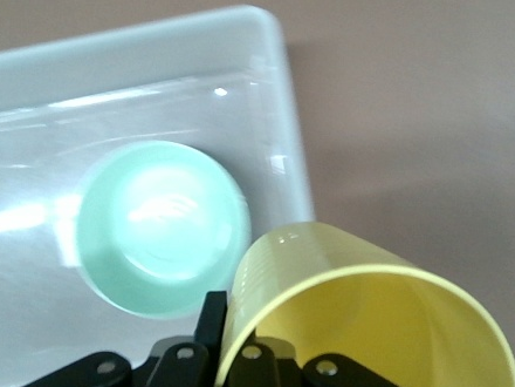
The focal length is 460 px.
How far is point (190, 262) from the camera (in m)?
0.35
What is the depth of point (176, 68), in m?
0.33
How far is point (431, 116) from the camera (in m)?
0.35
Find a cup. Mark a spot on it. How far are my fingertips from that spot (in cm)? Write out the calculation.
Where the fingertips would meet: pixel (229, 336), depth ≈ 16.4 cm
Cup: pixel (421, 326), depth ≈ 16.9 cm
Forward = object depth − fingertip depth = 16.9 − 16.4 = 0.5 cm
Right of the fingertips ≈ 7.2 cm
Down from the fingertips ≈ -0.2 cm
Distance = √(forward² + right² + down²) = √(0.5² + 7.2² + (-0.2)²) = 7.2 cm
